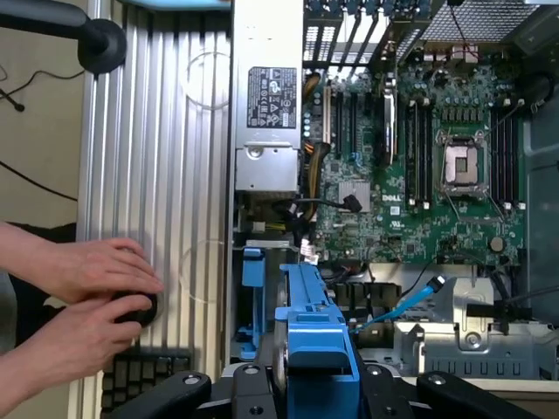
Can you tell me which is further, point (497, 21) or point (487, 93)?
point (487, 93)

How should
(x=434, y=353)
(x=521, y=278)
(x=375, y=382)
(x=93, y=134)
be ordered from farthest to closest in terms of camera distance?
(x=93, y=134), (x=521, y=278), (x=434, y=353), (x=375, y=382)

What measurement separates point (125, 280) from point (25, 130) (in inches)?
52.85

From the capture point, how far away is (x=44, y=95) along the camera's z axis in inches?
55.36

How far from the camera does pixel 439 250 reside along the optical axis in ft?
1.619

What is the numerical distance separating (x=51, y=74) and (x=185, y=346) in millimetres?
1436

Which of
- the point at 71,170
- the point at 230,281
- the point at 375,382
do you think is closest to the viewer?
the point at 375,382

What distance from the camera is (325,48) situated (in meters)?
0.459

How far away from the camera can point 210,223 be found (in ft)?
1.707

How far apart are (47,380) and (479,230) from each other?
580 millimetres

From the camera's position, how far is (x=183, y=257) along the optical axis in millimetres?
518

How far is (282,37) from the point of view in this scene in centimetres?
35.6

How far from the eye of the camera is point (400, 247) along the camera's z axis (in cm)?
49.4

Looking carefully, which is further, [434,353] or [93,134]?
[93,134]

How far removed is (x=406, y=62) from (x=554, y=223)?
0.297 m

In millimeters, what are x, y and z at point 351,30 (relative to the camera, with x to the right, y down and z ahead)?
(89, -223, 417)

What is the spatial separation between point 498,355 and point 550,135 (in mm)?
295

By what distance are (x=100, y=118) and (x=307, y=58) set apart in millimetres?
329

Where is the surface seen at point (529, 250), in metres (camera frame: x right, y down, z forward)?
(0.358, 0.052, 0.484)

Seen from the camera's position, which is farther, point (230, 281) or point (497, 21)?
point (497, 21)

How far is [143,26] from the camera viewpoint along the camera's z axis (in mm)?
535

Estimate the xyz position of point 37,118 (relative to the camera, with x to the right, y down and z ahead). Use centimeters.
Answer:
(-99.3, -39.3, 140.1)

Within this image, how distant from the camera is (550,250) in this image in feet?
1.460
